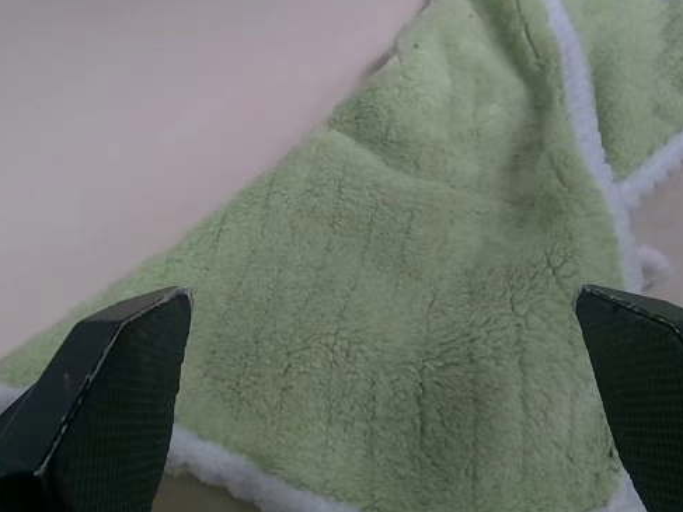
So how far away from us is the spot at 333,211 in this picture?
18.2 centimeters.
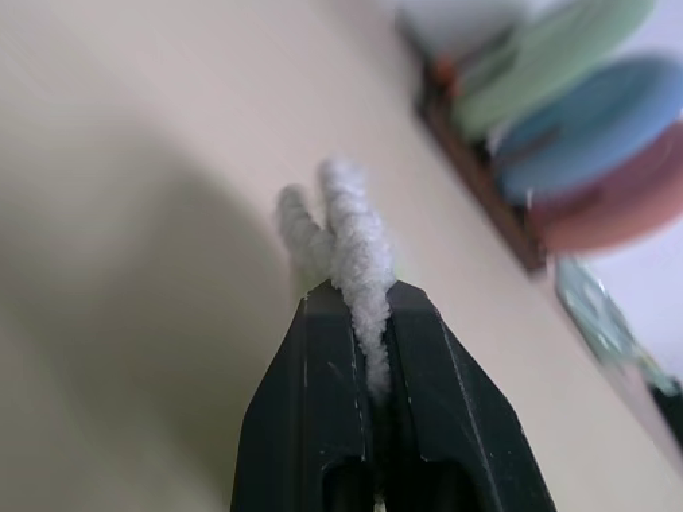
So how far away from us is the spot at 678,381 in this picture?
86.3 centimeters.
